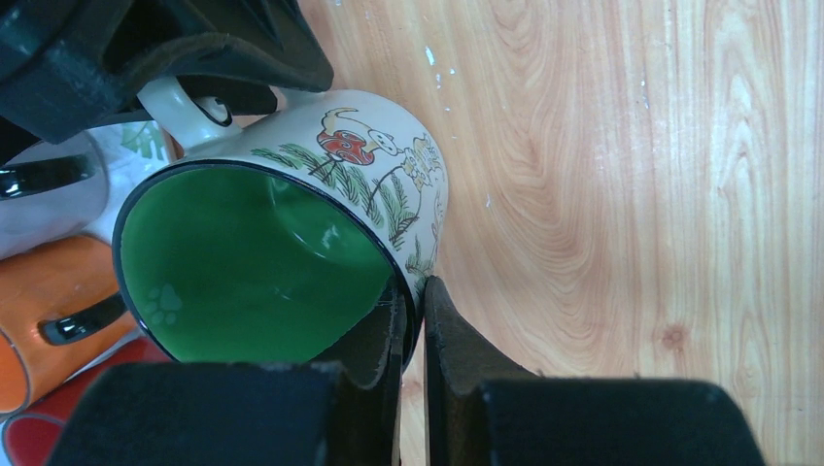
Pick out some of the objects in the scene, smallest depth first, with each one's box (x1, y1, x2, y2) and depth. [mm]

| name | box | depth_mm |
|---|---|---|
| orange mug | [0, 236, 136, 417] | 244 |
| red mug | [2, 337, 169, 466] | 265 |

